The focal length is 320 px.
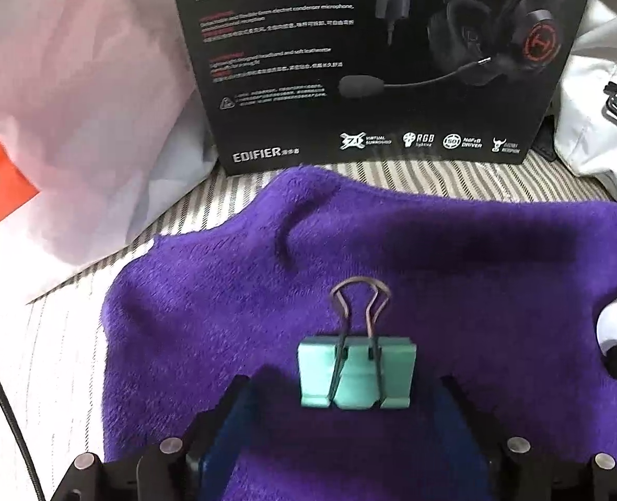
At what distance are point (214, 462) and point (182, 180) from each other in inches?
6.22

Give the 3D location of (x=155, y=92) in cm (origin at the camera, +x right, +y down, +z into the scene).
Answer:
(-7.8, -8.2, 13.5)

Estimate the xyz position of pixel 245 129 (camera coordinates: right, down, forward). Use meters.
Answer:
(-0.036, -0.069, 0.172)

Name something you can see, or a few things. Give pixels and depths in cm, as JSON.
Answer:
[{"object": "mint-green metal binder clip", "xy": [358, 375], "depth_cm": 10.5}, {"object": "purple terry towel", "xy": [454, 270], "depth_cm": 13.3}, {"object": "black cardboard headset box", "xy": [381, 46], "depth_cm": 13.3}]

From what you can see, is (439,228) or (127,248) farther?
(127,248)

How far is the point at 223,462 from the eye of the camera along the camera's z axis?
0.072 metres

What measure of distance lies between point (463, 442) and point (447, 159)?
17.6 centimetres

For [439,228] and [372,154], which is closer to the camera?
[439,228]

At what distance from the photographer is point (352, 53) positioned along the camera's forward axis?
0.449 ft

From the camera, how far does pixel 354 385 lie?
106 millimetres

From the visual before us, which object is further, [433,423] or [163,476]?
[433,423]

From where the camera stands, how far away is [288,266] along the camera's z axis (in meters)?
0.121

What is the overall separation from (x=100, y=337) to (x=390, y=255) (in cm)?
15.7

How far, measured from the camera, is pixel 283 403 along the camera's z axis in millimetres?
114

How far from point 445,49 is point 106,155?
0.561ft

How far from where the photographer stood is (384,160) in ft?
0.642

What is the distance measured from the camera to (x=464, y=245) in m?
0.127

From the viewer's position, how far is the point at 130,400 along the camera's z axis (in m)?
0.097
